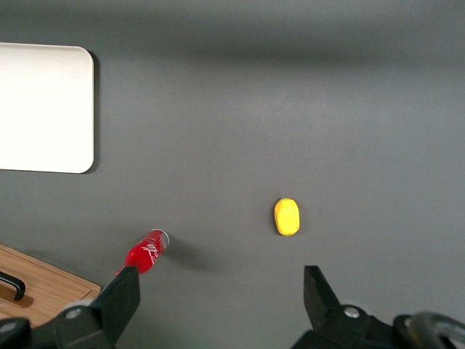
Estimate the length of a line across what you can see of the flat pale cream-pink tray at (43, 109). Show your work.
Real size ≈ 26.9 cm
Edges: (47, 45), (47, 171)
Apparent size = 171 − 45 = 126 px
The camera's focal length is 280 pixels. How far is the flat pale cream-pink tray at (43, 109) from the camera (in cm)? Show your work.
Distance from the camera = focal length × real size ÷ apparent size = 280 × 26.9 ÷ 126 = 59.8 cm
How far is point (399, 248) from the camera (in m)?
0.623
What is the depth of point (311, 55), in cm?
58.1
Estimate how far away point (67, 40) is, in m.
0.583
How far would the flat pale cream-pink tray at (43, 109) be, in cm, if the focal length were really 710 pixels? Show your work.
Distance from the camera = focal length × real size ÷ apparent size = 710 × 26.9 ÷ 126 = 151.6 cm
